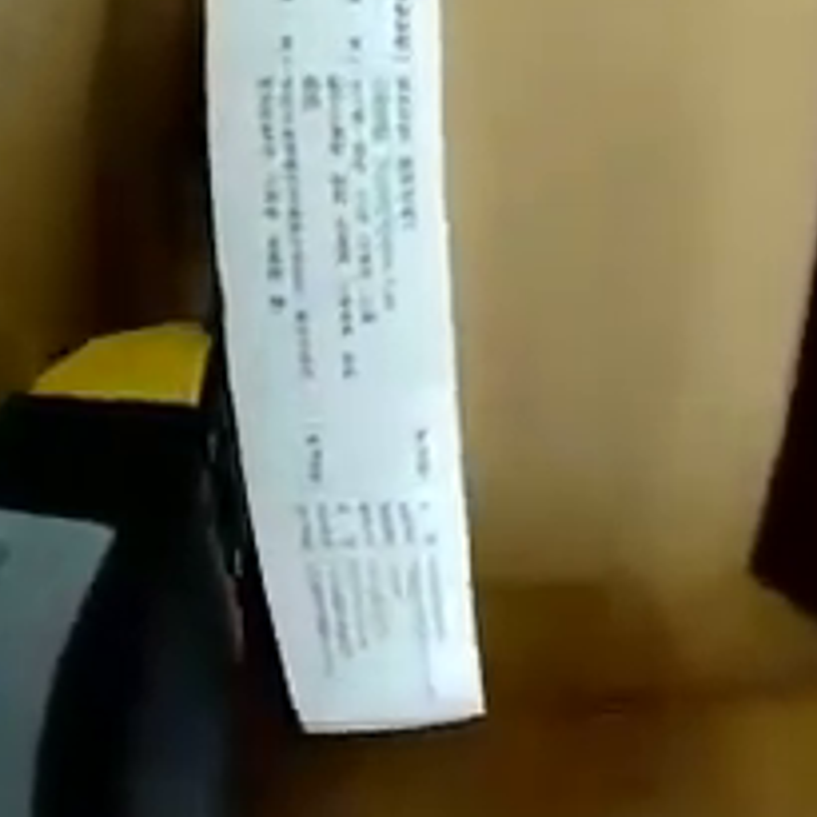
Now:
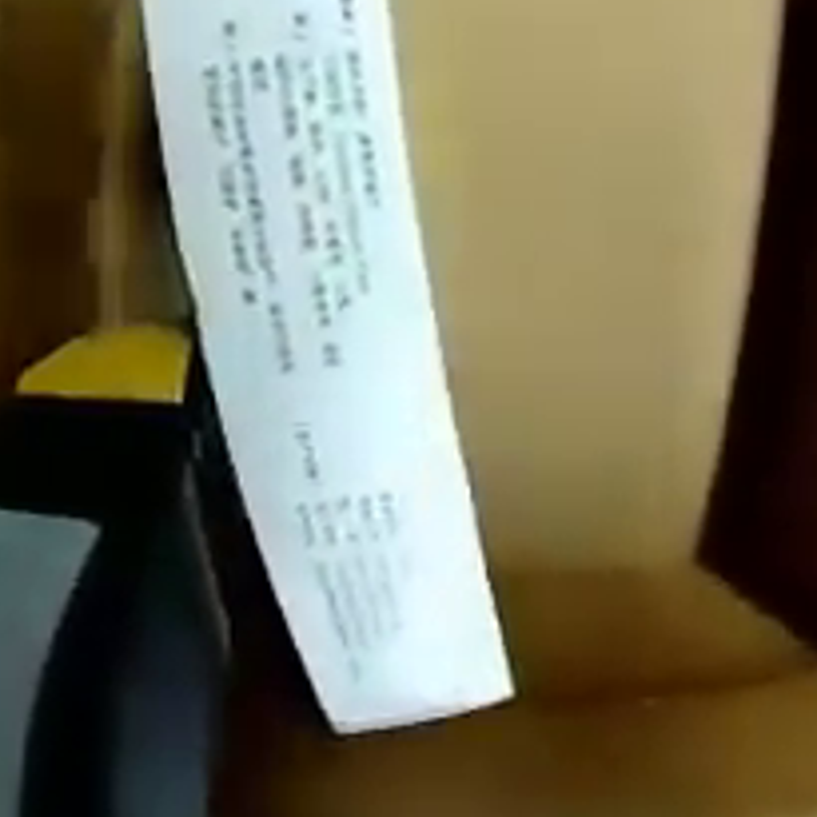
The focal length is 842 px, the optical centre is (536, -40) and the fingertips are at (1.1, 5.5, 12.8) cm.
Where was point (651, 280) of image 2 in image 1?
[702, 296]
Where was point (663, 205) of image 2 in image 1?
[712, 224]
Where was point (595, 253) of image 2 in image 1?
[655, 270]
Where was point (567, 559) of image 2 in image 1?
[622, 566]
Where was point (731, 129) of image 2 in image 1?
[788, 155]
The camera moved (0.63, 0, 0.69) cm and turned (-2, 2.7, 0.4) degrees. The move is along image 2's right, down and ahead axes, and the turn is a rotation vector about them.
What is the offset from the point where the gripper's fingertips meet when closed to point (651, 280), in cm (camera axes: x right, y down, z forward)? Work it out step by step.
Match in image 1: (702, 296)
Lens distortion: too large to triangulate
Estimated depth ≈ 16.3 cm
Right of the camera ≈ 2.4 cm
Down from the camera ≈ 6.6 cm
From the fingertips = (right, down, depth) - fingertips = (2.4, 6.6, 16.3) - (1.1, 5.5, 12.8) = (1.3, 1.1, 3.5) cm
Between the fingers? no
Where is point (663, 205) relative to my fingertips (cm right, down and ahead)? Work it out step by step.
Match in image 1: (712, 224)
Lens distortion: too large to triangulate
Estimated depth ≈ 16.5 cm
Right of the camera ≈ 2.6 cm
Down from the camera ≈ 5.0 cm
From the fingertips = (right, down, depth) - fingertips = (2.6, 5.0, 16.5) - (1.1, 5.5, 12.8) = (1.5, -0.5, 3.7) cm
Between the fingers? no
